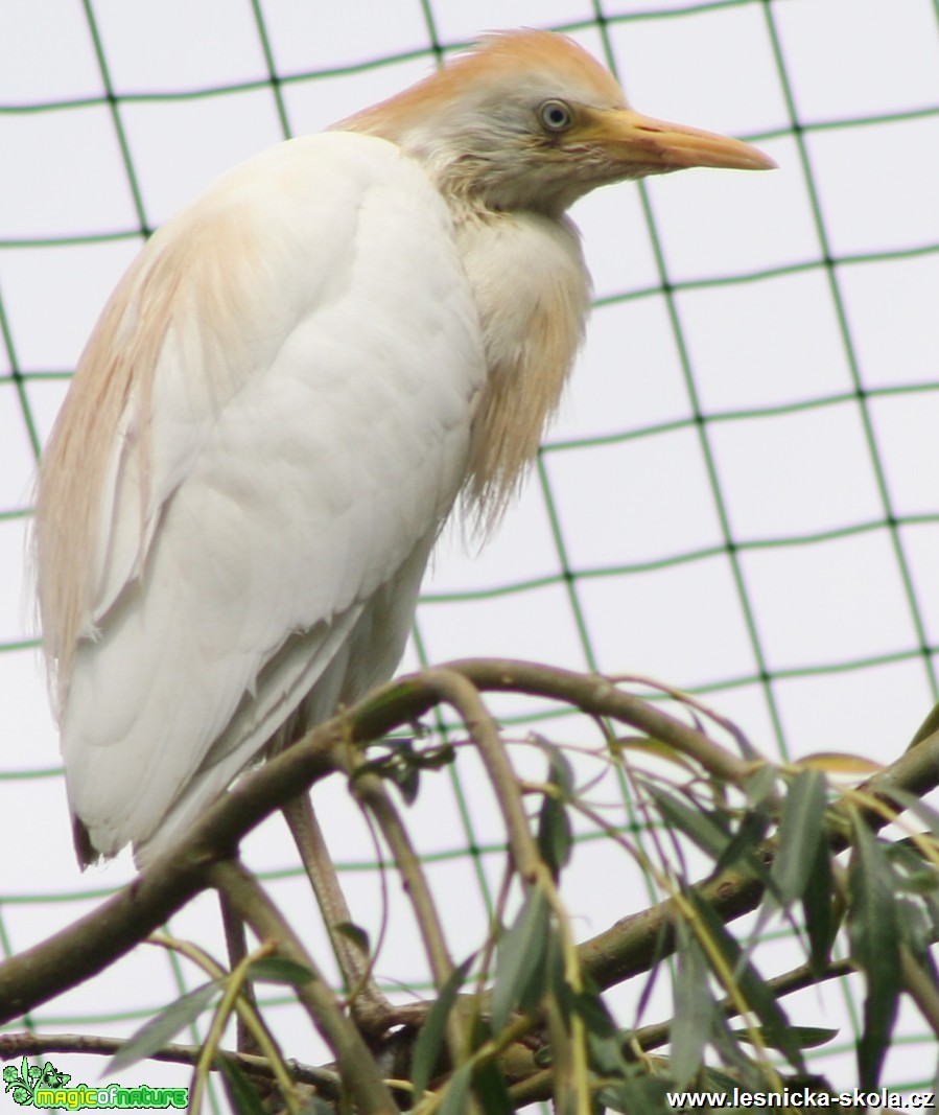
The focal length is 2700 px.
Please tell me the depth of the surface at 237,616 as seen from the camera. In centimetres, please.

117 centimetres

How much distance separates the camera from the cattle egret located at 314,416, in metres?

1.18 metres

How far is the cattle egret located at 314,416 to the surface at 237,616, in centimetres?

9 centimetres

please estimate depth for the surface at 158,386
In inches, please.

47 inches

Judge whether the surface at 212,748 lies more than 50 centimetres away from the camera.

yes

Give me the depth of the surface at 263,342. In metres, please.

1.19 metres

